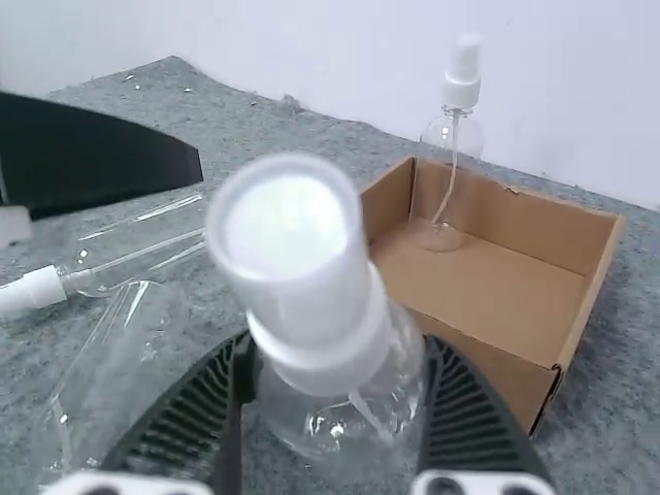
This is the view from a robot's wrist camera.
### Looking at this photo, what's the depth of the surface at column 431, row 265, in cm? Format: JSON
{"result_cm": 34}

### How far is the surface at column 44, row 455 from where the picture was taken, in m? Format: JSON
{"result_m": 0.22}

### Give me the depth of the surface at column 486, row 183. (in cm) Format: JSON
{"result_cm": 34}

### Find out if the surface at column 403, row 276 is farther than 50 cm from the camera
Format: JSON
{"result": false}

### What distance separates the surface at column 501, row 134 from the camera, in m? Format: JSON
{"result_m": 0.47}

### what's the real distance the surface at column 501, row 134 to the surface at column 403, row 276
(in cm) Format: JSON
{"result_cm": 23}

